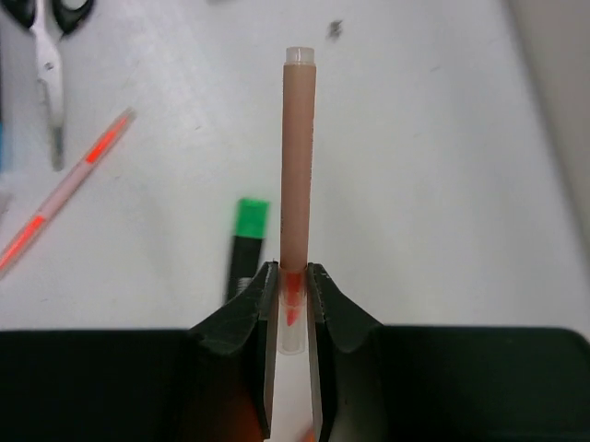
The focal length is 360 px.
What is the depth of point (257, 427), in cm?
7.5
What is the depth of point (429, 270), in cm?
39.2
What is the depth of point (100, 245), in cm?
26.5
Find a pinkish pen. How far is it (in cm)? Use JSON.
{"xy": [297, 156], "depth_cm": 12.2}
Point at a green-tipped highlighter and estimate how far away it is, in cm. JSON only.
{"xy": [249, 221], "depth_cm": 30.4}
